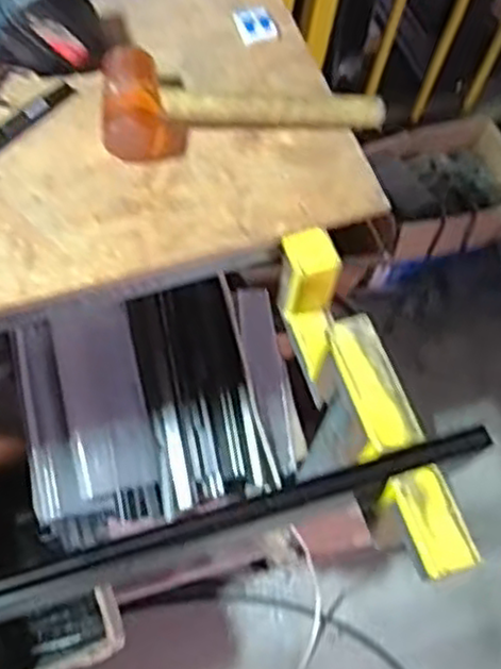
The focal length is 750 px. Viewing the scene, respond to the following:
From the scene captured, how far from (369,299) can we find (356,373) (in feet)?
3.534

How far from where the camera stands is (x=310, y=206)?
74.8 centimetres

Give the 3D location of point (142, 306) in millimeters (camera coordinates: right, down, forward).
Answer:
(-162, -42, 1103)

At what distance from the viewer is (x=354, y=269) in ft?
5.657

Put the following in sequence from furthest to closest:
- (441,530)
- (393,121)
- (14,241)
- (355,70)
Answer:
(393,121) > (355,70) > (14,241) > (441,530)

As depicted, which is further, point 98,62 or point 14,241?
point 98,62

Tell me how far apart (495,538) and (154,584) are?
0.662 m

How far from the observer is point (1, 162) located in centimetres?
73.4

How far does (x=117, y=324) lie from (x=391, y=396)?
518 mm

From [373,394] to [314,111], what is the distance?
30.1cm

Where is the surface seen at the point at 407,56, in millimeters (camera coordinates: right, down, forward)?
(341, -608, 1657)

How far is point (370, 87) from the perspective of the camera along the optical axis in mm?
1554

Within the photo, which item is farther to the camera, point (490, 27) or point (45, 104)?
point (490, 27)

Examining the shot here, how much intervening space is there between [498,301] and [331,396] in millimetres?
1118

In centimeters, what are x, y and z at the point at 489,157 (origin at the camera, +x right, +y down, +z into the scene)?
(55.1, -41.2, 178.6)

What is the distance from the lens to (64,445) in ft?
3.377

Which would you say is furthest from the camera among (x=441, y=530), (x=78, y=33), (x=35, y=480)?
(x=35, y=480)

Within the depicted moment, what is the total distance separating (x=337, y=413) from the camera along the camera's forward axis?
0.774m

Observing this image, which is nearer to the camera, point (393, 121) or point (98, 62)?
point (98, 62)

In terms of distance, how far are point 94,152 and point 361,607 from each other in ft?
3.543

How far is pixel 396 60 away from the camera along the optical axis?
1668 mm

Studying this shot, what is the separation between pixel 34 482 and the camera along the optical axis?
1035mm

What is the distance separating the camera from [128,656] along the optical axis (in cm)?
139.7
